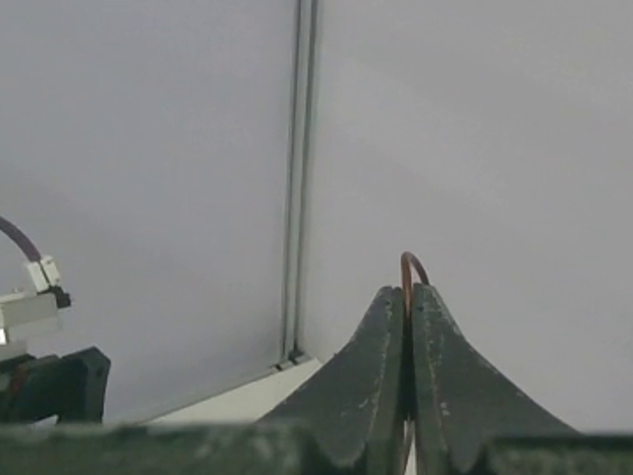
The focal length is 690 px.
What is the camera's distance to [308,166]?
3.444 ft

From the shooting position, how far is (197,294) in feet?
3.504

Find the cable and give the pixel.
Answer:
(412, 266)

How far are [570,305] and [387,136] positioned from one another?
32.8cm

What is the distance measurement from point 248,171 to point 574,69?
0.529 m

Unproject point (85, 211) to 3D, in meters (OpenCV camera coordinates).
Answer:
(-0.289, -0.033, 0.916)

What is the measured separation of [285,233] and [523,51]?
0.538 m

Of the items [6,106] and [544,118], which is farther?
[6,106]

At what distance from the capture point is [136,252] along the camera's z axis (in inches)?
38.62

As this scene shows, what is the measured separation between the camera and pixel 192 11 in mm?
869

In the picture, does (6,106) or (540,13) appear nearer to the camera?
(540,13)

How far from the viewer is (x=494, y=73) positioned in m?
0.700

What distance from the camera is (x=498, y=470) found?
3.2cm

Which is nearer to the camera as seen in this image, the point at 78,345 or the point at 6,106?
the point at 6,106

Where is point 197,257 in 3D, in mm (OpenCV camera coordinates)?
(-170, 29, 1040)

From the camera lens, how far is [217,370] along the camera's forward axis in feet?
3.798

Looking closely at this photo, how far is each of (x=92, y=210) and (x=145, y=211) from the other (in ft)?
0.223

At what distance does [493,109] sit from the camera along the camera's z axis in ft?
2.339
